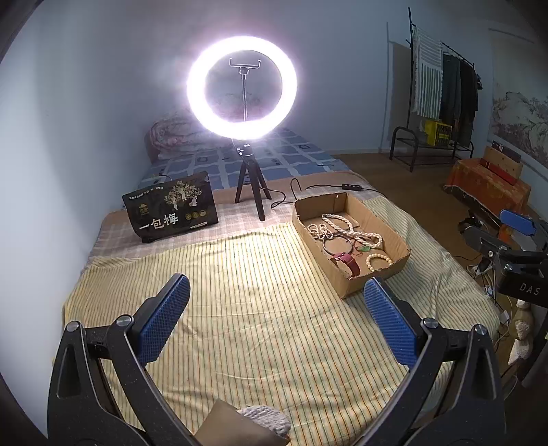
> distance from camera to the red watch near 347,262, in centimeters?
34.9 cm.
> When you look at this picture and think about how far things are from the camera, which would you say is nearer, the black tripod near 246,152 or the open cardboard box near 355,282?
The open cardboard box.
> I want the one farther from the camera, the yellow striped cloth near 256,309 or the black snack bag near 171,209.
The black snack bag.
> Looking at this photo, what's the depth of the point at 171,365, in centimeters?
25.0 cm.
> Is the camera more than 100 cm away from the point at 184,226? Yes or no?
No.
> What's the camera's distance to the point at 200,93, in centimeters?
39.3 cm.
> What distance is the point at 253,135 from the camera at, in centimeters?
50.1 cm.
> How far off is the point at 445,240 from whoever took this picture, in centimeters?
91.2 cm.
